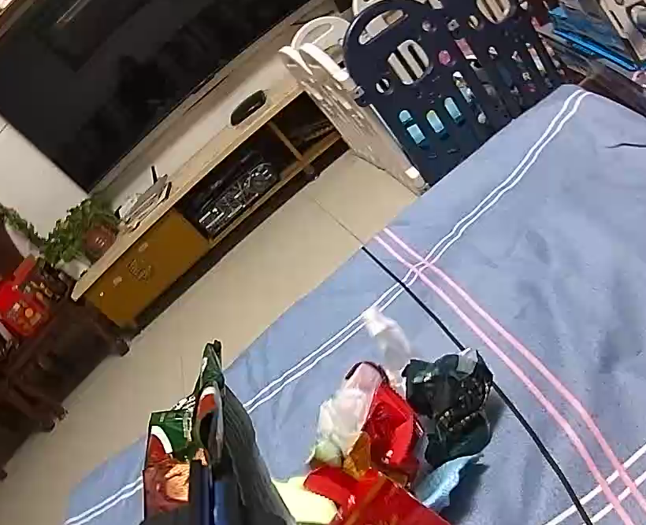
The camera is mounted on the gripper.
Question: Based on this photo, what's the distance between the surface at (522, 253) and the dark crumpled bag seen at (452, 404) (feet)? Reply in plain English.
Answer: I get 0.6 ft.

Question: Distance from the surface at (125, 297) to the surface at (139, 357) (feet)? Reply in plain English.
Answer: Just about 1.0 ft.

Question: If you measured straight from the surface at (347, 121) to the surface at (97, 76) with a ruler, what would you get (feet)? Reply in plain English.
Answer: That's roughly 4.3 ft.

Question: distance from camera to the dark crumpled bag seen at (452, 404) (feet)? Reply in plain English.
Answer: 1.0 ft, roughly.

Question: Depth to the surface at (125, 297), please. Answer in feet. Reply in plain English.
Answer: The surface at (125, 297) sits about 7.1 ft away.

